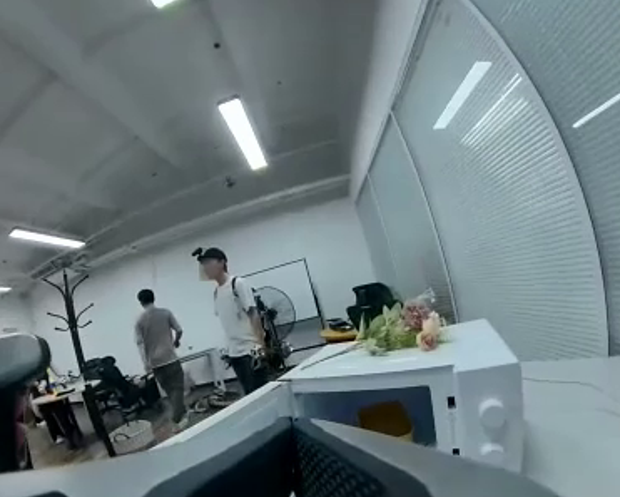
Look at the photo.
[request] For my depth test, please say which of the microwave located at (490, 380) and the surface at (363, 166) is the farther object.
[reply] The surface at (363, 166).
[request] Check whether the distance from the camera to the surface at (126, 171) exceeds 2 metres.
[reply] Yes.
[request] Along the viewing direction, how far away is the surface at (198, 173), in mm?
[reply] 4933 millimetres.
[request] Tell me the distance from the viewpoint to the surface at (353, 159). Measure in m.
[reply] 3.79 metres.
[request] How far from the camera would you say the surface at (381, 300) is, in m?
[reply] 2.10 metres.
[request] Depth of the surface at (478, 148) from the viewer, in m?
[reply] 1.26 metres.
